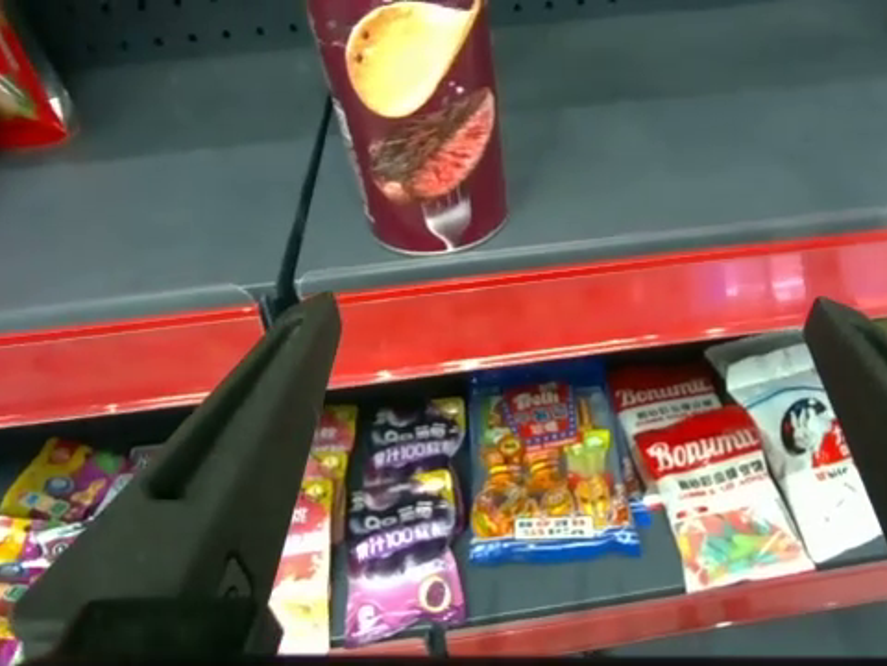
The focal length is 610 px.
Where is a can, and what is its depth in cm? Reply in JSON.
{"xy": [403, 47], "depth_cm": 20.5}
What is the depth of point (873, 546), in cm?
59.2
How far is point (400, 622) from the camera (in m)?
0.548
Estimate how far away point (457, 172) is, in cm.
24.1
